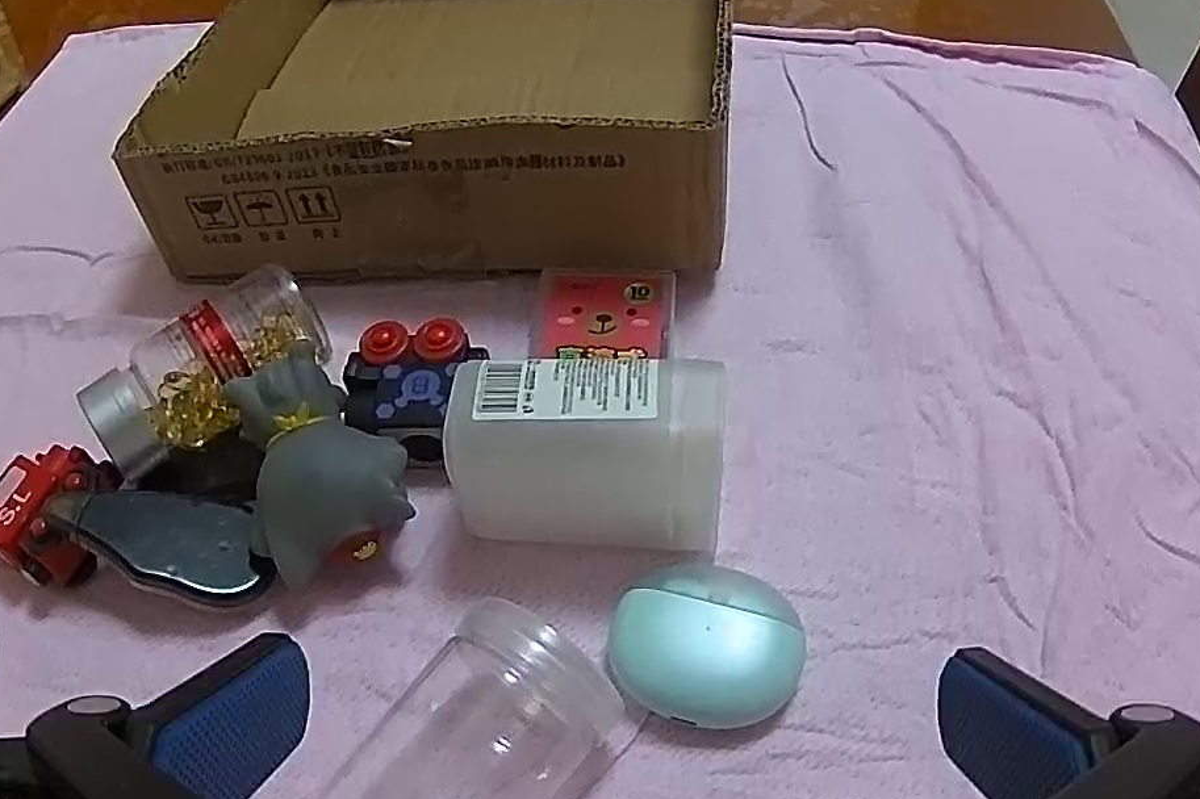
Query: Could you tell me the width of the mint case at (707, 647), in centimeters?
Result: The mint case at (707, 647): about 6.0 centimeters.
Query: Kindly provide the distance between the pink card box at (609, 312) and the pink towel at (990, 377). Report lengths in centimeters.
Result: Around 15.2 centimeters, point to point.
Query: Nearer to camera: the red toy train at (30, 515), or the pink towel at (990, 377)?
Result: The red toy train.
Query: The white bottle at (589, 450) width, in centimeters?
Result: About 8.2 centimeters, judging by the image.
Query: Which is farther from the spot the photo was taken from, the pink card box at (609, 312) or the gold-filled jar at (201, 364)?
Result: The more distant is the pink card box.
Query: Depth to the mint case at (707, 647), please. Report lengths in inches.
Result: The depth is 11.0 inches.
